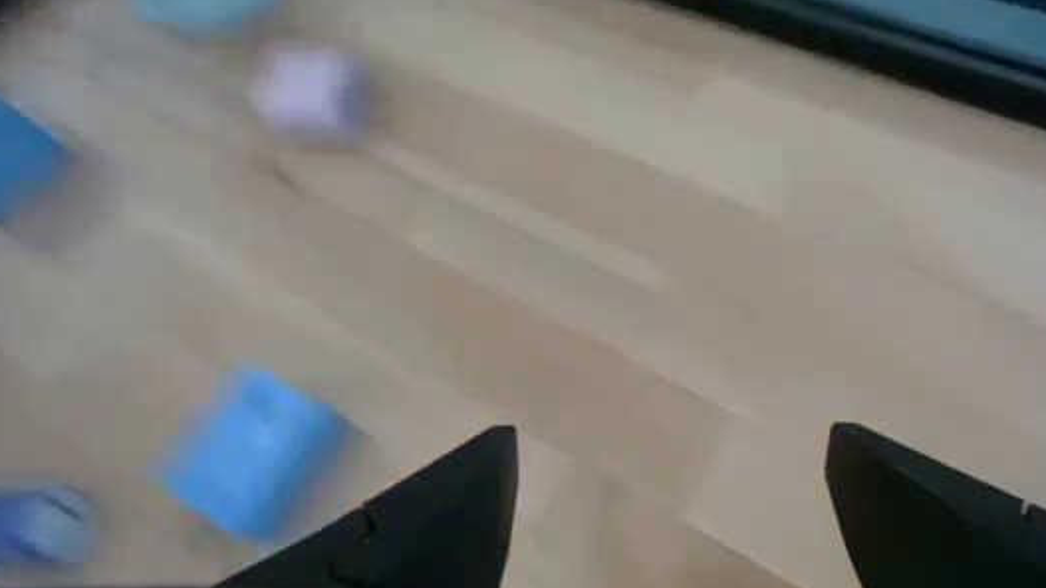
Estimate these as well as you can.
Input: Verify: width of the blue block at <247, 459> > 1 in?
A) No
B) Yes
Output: B)
